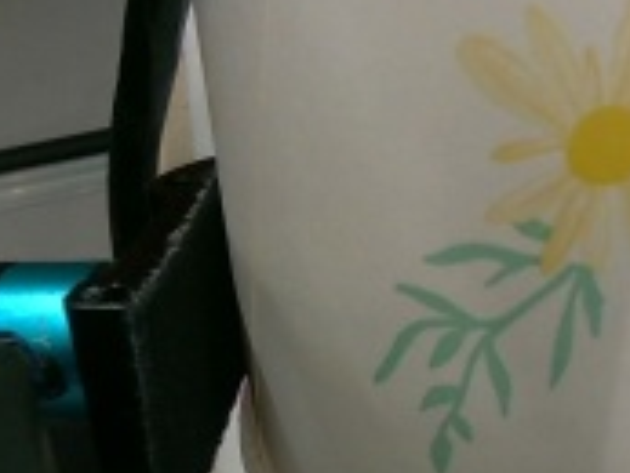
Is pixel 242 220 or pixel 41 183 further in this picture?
pixel 41 183

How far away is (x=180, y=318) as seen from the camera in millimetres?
88

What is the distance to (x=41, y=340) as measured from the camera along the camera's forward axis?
0.284ft

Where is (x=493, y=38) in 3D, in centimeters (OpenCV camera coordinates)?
(1.5, -1.6, 6.4)

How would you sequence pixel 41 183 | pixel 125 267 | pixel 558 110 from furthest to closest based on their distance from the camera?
pixel 41 183 > pixel 125 267 > pixel 558 110

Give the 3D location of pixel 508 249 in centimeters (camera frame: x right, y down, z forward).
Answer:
(1.7, 0.1, 6.9)

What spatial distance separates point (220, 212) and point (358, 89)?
0.036 meters

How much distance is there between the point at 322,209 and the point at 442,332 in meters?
0.016

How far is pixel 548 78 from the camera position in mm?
65

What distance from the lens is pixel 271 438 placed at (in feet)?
0.305

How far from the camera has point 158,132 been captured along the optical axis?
0.966 feet

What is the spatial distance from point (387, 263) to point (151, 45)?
195 millimetres

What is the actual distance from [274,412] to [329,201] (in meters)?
0.029

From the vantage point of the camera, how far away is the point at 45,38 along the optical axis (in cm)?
201.8

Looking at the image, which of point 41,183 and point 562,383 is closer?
point 562,383

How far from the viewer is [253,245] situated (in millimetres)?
84

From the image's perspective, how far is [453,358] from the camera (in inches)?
2.89

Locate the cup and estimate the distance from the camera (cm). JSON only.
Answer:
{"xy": [526, 180], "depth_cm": 6.7}
